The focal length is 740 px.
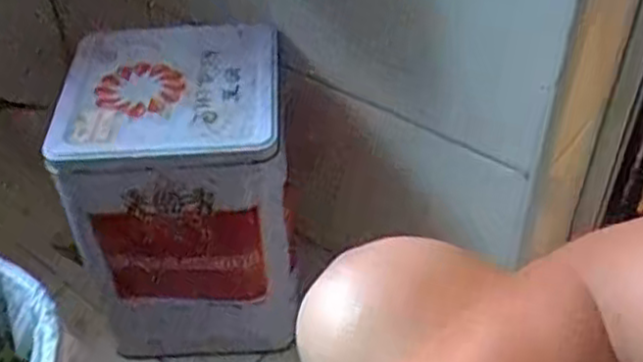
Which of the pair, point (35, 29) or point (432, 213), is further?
point (35, 29)

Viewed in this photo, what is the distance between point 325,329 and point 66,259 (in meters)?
0.805

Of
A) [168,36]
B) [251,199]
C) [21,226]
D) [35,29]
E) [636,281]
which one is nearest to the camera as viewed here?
[636,281]

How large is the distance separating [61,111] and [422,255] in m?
0.481

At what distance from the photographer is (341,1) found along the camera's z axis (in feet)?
2.054

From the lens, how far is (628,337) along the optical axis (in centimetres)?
30.2

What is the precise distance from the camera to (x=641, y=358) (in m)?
0.301

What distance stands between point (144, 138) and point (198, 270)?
0.167 m

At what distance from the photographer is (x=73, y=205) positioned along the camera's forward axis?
2.489 ft

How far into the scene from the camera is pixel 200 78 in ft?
2.626

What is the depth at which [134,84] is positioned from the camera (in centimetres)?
79.8

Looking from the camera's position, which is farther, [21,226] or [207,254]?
[21,226]

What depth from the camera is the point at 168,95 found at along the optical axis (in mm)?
793

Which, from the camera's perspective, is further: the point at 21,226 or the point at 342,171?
the point at 21,226

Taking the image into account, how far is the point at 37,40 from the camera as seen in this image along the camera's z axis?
0.979 metres

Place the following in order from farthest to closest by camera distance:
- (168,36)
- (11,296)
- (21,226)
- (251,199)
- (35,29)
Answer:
(21,226) → (35,29) → (168,36) → (251,199) → (11,296)

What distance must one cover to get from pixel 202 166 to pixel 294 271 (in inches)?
7.48

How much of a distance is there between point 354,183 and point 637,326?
498 millimetres

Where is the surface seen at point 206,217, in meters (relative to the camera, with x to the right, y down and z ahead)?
(-0.122, 0.038, 0.780)

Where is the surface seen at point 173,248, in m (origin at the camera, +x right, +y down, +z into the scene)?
(-0.161, 0.074, 0.800)

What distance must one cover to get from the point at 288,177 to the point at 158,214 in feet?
0.466

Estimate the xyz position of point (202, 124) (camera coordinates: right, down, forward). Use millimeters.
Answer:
(-123, -59, 762)

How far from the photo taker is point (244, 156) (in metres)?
0.736
